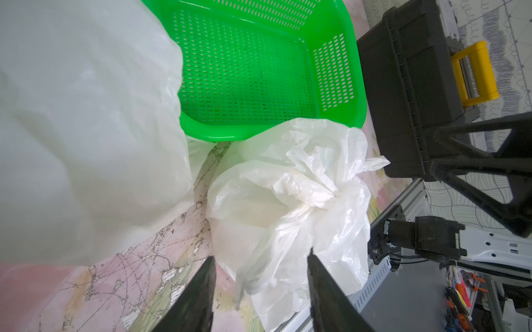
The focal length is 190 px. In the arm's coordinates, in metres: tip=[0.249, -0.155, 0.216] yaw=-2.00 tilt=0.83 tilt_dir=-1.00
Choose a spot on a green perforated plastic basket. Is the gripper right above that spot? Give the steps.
Green perforated plastic basket: pixel (272, 62)
Where the gripper would land: (189, 225)
Gap right in the image ≈ 0.136 m
Gap up in the image ≈ 0.290 m
Image right, in the arm's axes = (cos(yaw), sin(yaw)) = (cos(-2.00), sin(-2.00)) = (-0.416, -0.909)
Image up, in the arm's axes = (-sin(yaw), cos(yaw)) = (0.909, -0.416)
Move = gap right × image right + gap up × image up = 0.136 × (-0.416, -0.909) + 0.290 × (0.909, -0.416) = (0.207, -0.244) m
Goal = tip + move = (0.249, -0.155) + (0.207, -0.244) = (0.456, -0.399) m
Distance to move = √(0.207² + (-0.244)²) = 0.320 m
Lined up (within 0.02 m)? 0.320 ≥ 0.02, so no
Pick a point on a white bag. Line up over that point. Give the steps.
White bag: pixel (283, 184)
Where the gripper would land: (189, 225)
Gap right in the image ≈ 0.045 m
Gap up in the image ≈ 0.044 m
Image right, in the arm's axes = (cos(yaw), sin(yaw)) = (cos(-2.00), sin(-2.00)) = (-0.416, -0.909)
Image up, in the arm's axes = (-sin(yaw), cos(yaw)) = (0.909, -0.416)
Move = gap right × image right + gap up × image up = 0.045 × (-0.416, -0.909) + 0.044 × (0.909, -0.416) = (0.021, -0.059) m
Goal = tip + move = (0.249, -0.155) + (0.021, -0.059) = (0.270, -0.214) m
Distance to move = √(0.021² + (-0.059)²) = 0.063 m
Already lined up (within 0.02 m)? 0.063 ≥ 0.02, so no
